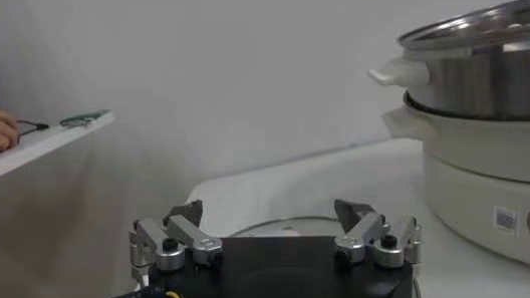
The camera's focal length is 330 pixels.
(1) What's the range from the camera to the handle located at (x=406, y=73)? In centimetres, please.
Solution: 32.7 cm
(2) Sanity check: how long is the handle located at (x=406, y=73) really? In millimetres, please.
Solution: 63 mm
